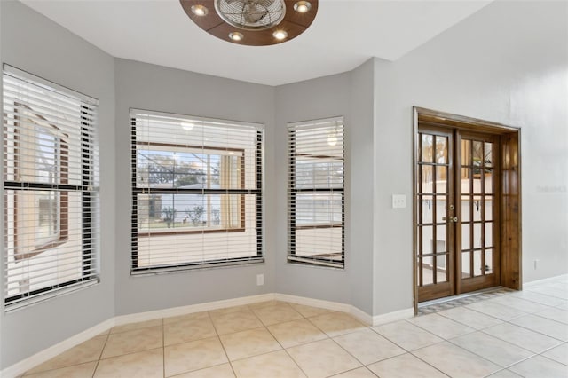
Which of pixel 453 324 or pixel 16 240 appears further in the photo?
pixel 453 324

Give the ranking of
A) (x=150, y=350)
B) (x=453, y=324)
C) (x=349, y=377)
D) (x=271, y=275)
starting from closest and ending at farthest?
(x=349, y=377) → (x=150, y=350) → (x=453, y=324) → (x=271, y=275)

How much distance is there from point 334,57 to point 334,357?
264 centimetres

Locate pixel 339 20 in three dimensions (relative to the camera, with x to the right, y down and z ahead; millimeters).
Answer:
(422, -1281, 2184)

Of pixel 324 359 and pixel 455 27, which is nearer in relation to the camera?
pixel 324 359

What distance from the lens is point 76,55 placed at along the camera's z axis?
2.45 m

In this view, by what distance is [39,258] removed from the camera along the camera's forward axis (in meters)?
2.20

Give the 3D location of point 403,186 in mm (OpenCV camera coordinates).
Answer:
(1224, -23, 2939)

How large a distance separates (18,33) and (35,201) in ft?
3.98

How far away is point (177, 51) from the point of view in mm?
2658

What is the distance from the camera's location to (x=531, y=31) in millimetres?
3736

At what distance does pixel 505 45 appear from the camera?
3.58 meters

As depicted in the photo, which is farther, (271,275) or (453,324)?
(271,275)

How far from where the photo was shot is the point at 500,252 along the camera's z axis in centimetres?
390

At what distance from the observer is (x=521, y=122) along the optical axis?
376 centimetres

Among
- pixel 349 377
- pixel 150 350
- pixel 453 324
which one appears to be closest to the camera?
pixel 349 377

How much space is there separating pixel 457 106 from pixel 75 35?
383 cm

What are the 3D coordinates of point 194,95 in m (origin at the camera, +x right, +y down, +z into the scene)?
(-0.96, -1.01, 3.10)

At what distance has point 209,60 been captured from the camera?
9.30ft

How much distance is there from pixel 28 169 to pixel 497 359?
150 inches

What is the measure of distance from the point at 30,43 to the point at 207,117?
148 centimetres

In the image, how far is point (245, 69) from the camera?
303 centimetres

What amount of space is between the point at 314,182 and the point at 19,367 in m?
2.89
